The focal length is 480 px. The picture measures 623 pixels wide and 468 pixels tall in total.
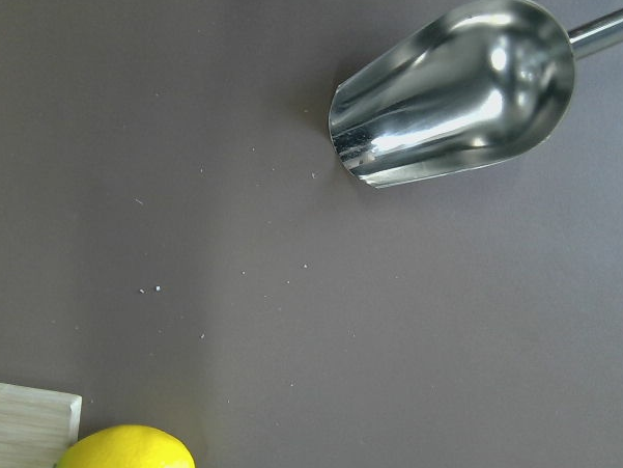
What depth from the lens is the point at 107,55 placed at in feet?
1.018

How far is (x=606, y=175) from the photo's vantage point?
0.343 metres

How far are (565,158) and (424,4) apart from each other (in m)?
0.146

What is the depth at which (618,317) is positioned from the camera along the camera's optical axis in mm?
358

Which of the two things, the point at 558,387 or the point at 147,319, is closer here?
the point at 147,319

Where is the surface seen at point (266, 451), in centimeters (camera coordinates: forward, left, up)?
(35.6, 3.3, -16.1)

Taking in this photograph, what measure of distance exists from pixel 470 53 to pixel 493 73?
0.019m

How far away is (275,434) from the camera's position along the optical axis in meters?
0.355

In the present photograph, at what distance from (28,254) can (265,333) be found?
17.1 centimetres

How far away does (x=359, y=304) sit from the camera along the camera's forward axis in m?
0.344

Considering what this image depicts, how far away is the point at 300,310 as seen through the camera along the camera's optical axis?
0.342m

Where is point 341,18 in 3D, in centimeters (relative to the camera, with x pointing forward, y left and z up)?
(31.7, -2.0, 14.4)

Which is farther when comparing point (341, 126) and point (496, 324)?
point (496, 324)

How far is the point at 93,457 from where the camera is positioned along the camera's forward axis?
0.320 m

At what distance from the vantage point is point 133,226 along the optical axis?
327 mm

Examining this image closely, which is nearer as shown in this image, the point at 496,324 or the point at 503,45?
the point at 503,45

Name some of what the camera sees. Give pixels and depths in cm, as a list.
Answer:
- metal scoop (451, 89): 30.2 cm

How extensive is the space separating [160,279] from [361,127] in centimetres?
17.3
